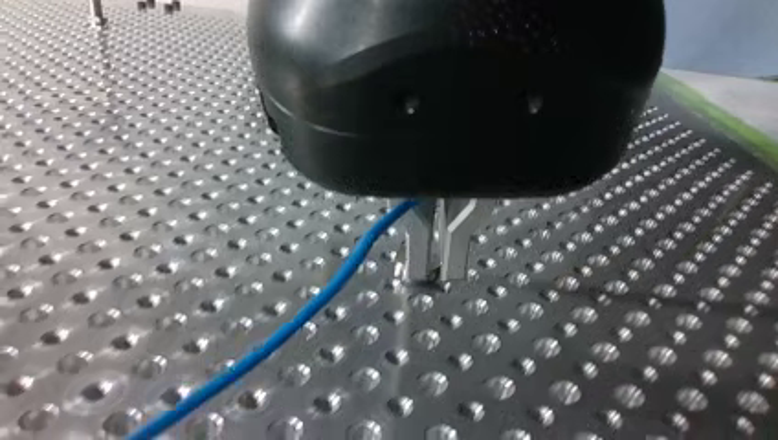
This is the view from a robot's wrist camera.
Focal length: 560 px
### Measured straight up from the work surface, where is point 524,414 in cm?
0.0cm

